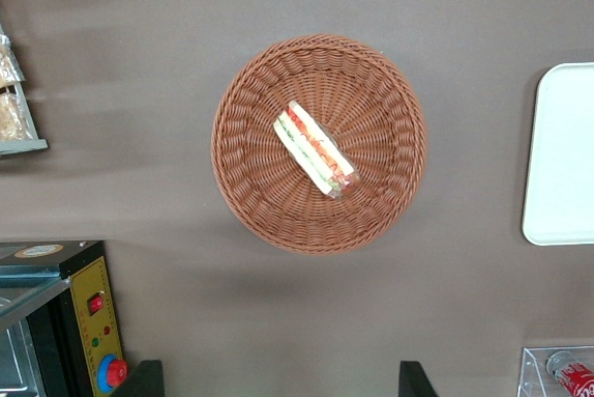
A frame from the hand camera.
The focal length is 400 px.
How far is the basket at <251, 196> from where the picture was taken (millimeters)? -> around 596 millimeters
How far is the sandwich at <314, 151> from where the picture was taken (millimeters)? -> around 508 millimeters
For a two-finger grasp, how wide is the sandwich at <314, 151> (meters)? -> around 0.051 meters
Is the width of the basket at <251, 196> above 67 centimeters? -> no
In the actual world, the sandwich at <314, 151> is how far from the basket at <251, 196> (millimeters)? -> around 136 millimeters
